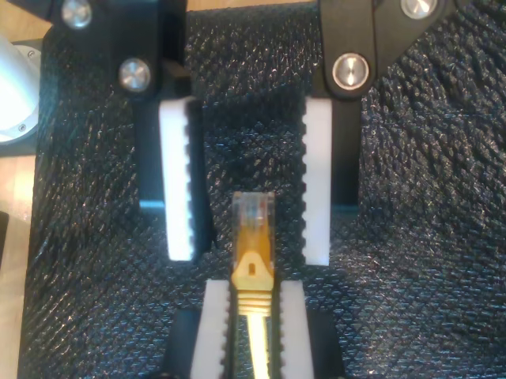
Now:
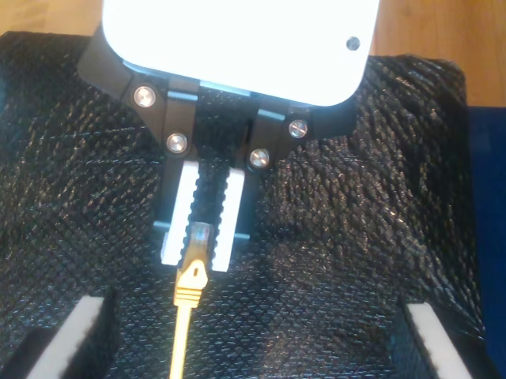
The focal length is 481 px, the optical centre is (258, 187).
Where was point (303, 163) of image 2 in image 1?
[392, 126]
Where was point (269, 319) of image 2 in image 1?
[368, 316]
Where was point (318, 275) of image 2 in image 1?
[424, 260]
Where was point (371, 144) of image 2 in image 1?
[478, 94]
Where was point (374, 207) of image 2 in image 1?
[489, 171]
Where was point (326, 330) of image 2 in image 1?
[440, 326]
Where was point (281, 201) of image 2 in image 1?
[369, 175]
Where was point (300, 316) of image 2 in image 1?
[406, 310]
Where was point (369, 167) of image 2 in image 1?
[478, 122]
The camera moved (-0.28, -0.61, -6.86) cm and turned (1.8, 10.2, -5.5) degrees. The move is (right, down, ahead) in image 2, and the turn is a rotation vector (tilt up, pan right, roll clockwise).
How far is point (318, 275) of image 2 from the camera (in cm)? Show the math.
Same point in image 1: (424, 260)
Lens distortion: small
Corrected for the turn = (424, 260) rotated by (-1.8, -10.2, 5.5) degrees = (326, 283)
Parallax in x = 326 − 318 = 8 px, too small to triangulate
Depth by eye ≈ 47.8 cm
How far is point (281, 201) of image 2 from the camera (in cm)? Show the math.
Same point in image 1: (369, 175)
Lens distortion: small
Corrected for the turn = (369, 175) rotated by (-1.8, -10.2, 5.5) degrees = (282, 197)
Parallax in y = 197 − 201 = -4 px, too small to triangulate
Depth by eye ≈ 49.0 cm
